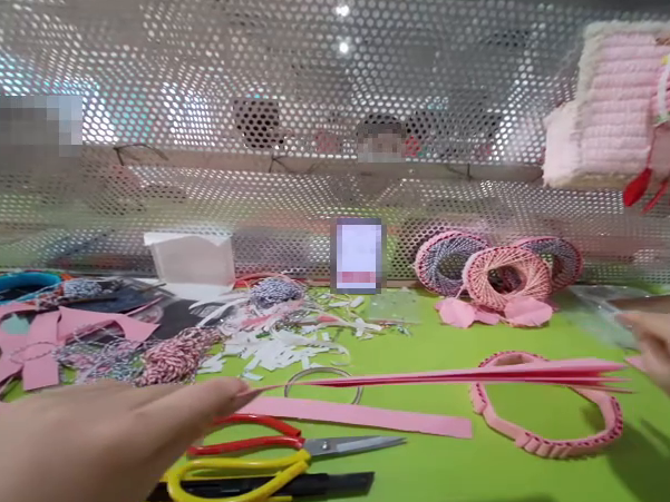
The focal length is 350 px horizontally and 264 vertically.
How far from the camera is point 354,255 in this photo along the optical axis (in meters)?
0.581

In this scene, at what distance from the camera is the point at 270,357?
1.404 ft

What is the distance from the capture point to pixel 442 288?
23.00 inches

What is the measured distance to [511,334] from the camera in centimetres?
47.9

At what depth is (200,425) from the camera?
0.140 meters

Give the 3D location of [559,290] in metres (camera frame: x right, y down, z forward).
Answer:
(0.393, 0.093, 0.585)

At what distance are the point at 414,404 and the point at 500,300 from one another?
27.5 centimetres

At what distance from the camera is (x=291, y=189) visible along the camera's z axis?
1158 mm

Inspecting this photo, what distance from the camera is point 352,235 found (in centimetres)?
57.3

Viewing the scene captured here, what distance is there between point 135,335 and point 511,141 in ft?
2.096

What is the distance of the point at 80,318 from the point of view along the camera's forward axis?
48.5cm

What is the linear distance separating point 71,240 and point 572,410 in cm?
94.0

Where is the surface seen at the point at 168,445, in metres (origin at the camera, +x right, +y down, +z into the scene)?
(-0.063, 0.098, 0.126)

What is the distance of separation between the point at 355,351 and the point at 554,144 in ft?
1.419

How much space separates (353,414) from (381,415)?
0.029 meters

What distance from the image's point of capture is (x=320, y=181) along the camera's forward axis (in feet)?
3.790

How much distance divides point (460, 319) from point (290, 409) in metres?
0.299

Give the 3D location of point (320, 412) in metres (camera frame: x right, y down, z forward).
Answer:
(-0.015, 0.219, 0.335)
